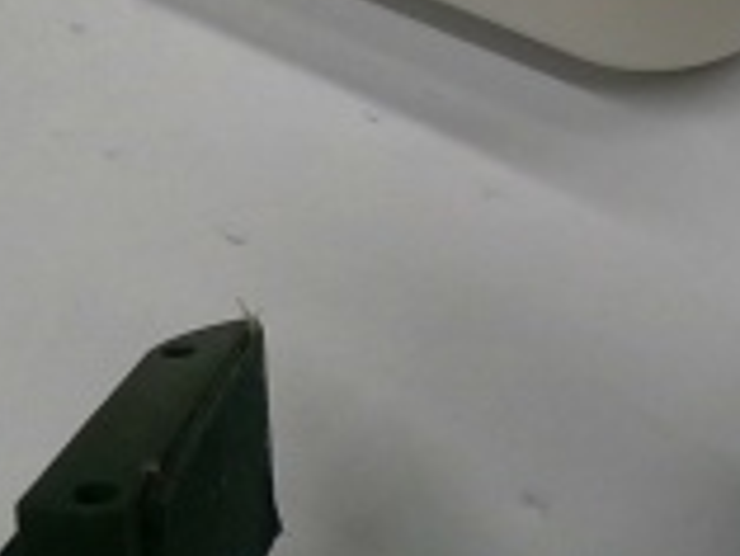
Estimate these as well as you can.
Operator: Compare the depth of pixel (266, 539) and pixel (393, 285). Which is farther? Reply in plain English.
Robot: Looks like pixel (393, 285).
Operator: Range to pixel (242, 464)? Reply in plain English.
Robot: 8.8 cm.
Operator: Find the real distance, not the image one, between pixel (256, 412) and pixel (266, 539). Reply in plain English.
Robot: About 2.4 cm, straight-line.
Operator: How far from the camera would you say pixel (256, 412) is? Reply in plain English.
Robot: 9.3 cm.
